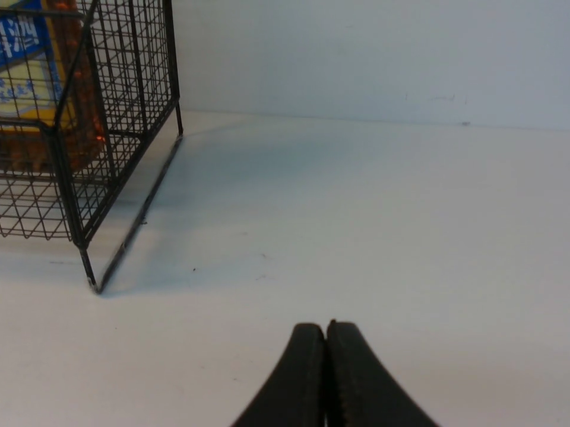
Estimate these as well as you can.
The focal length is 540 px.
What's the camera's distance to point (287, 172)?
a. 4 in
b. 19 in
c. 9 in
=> b.
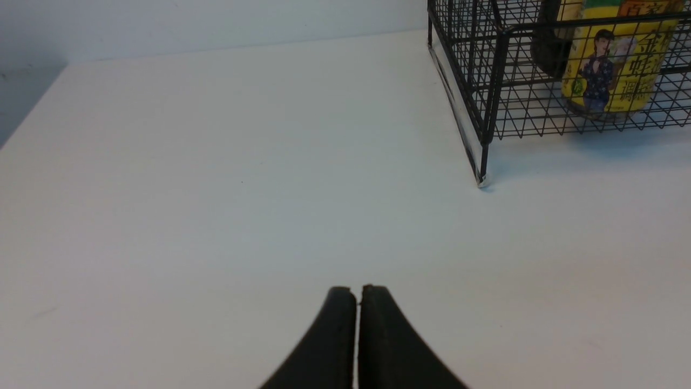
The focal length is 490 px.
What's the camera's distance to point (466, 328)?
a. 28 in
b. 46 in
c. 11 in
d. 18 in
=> c.
